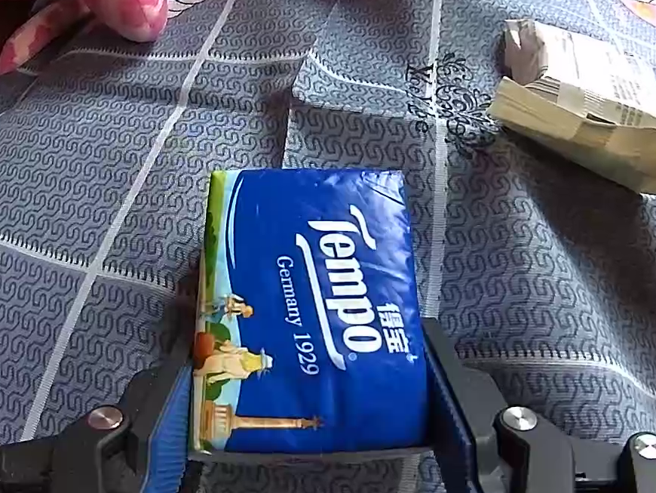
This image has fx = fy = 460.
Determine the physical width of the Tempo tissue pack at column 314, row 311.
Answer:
Something like 2.0in.
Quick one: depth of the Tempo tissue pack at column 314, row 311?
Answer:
3.9in or so.
